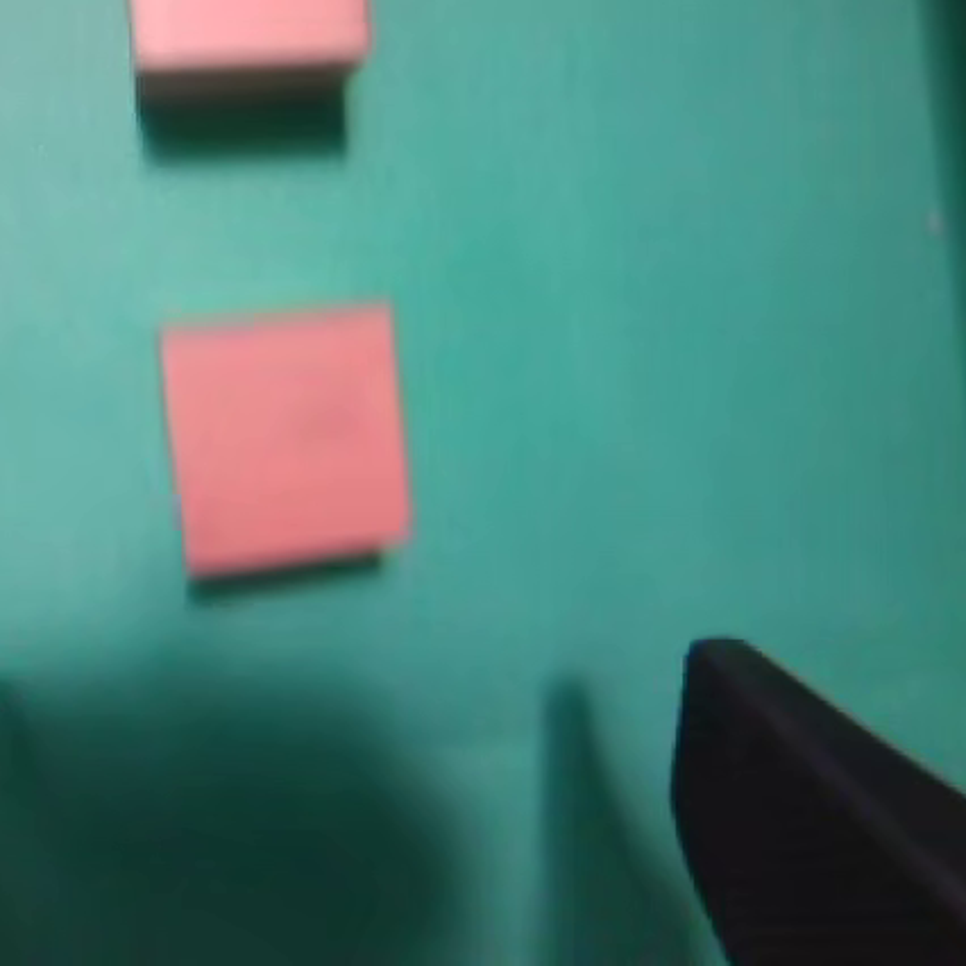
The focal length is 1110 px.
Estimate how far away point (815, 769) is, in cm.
9.0
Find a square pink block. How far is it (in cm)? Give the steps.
Pixel: (284, 409)
Endpoints: (274, 319), (301, 562)
Size in pixels = sqrt((301 - 274)^2 + (562 - 319)^2) = 244 px
True size: about 3.2 cm
Distance from the camera = focal length * true size / size in pixels = 1110 * 3.2 / 244 = 14.6 cm
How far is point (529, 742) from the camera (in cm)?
18.5
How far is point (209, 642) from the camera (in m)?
0.174
